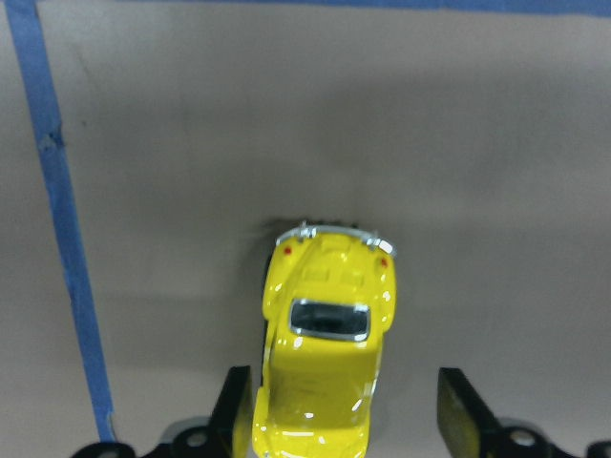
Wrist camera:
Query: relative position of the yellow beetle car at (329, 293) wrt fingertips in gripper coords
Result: Relative to the gripper's fingertips, the yellow beetle car at (329, 293) is positioned 4 mm to the left, 33 mm up and 10 mm forward.
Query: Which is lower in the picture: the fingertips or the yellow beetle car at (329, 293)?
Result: In the picture, the fingertips appear lower than the yellow beetle car at (329, 293).
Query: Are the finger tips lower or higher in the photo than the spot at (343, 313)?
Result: In the photo, the finger tips appear lower than the spot at (343, 313).
